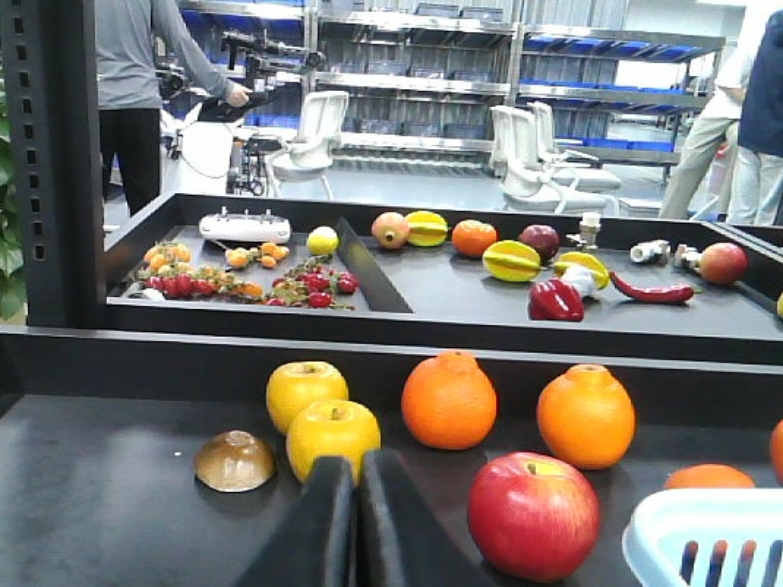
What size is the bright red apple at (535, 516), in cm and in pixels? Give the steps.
True size ≈ 9.1 cm
Edges: (469, 500), (598, 533)
Apparent size = √((598 − 469)² + (533 − 500)²) = 133 px
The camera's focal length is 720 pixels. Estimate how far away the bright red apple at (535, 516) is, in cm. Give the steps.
Depth = focal length × true size / apparent size = 720 × 9.1 / 133 = 49.3 cm
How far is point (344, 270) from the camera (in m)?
1.292
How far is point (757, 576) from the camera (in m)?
0.393
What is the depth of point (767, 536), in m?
0.386
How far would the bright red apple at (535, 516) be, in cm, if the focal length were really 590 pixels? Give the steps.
Depth = focal length × true size / apparent size = 590 × 9.1 / 133 = 40.4 cm
